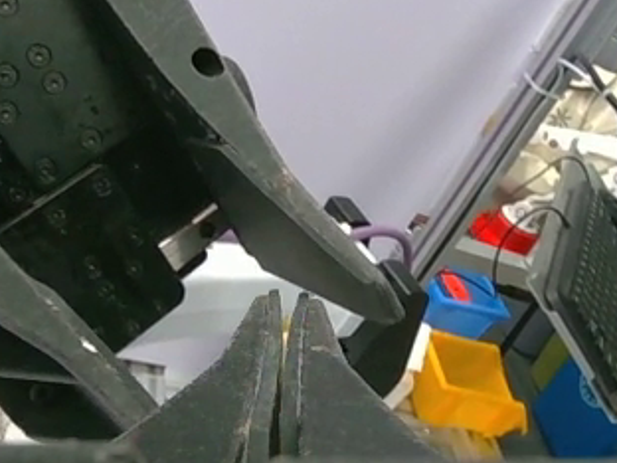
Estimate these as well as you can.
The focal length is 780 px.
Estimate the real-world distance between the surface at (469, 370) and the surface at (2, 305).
105.0 centimeters
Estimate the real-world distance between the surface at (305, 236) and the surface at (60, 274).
7.1 centimeters
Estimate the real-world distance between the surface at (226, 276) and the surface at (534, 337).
266.3 centimeters
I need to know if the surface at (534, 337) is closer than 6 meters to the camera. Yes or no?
yes
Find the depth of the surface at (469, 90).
77.1 centimeters
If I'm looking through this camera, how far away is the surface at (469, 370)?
115.3 centimeters
